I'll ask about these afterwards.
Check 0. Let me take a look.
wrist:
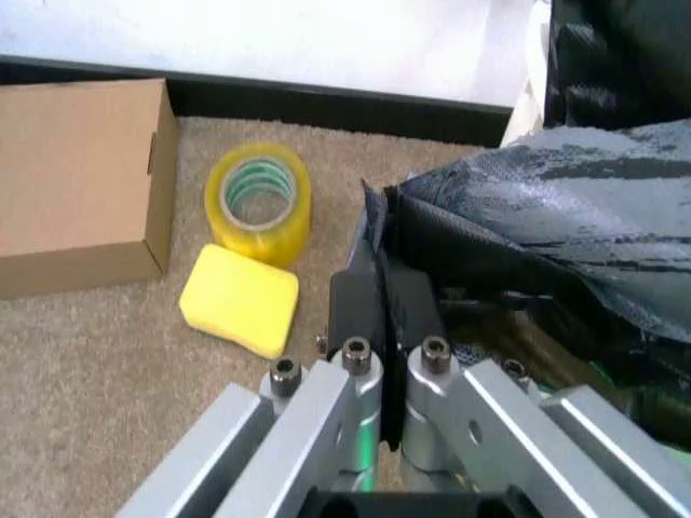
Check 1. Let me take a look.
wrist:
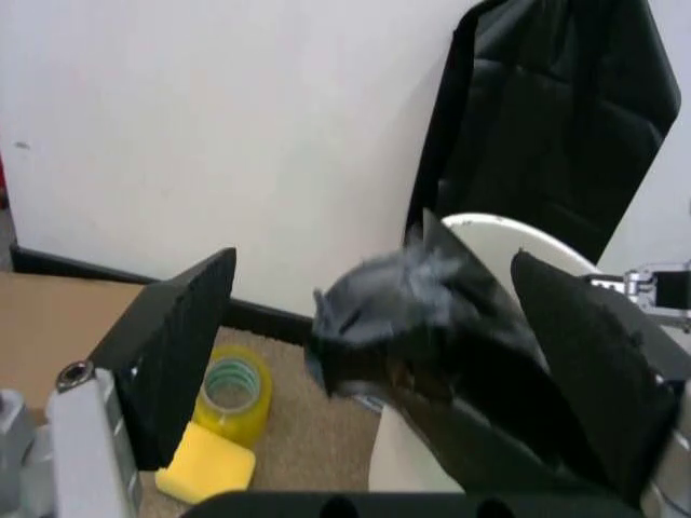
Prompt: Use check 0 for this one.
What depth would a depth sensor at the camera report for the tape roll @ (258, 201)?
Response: Approx. 444mm.

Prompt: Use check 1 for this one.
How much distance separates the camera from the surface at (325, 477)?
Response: Approx. 514mm.

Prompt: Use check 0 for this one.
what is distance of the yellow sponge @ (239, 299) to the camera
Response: Approx. 363mm.

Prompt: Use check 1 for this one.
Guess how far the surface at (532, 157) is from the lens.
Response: Approx. 506mm.

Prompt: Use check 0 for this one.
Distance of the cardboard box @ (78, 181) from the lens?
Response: Approx. 374mm.

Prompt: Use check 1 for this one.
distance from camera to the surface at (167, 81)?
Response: Approx. 500mm.

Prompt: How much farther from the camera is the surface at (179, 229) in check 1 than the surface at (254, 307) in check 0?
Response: 224mm.

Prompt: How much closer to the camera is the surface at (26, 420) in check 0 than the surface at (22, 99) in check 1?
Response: 186mm.

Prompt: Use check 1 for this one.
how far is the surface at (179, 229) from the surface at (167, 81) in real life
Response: Approx. 179mm.

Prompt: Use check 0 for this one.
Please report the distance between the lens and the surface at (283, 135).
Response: Approx. 501mm.

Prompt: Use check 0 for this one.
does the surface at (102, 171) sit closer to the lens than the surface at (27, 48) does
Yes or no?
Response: Yes.

